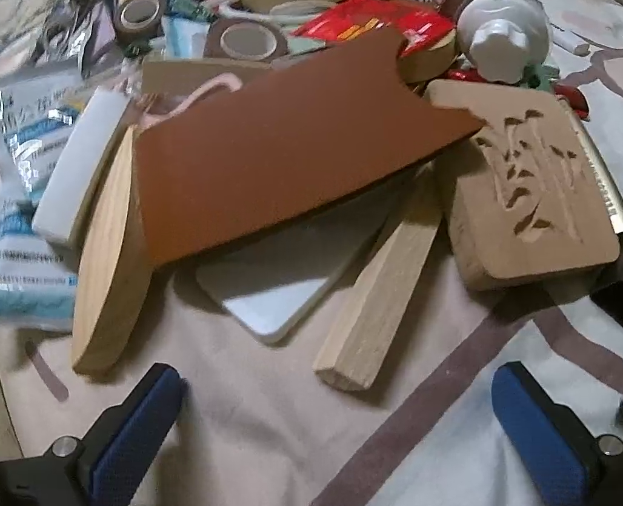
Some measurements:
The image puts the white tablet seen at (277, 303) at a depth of 109 millimeters.
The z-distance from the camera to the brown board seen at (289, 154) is 102 millimeters.
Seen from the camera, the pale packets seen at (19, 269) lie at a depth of 111 millimeters.
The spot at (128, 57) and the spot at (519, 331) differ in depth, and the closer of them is the spot at (519, 331).
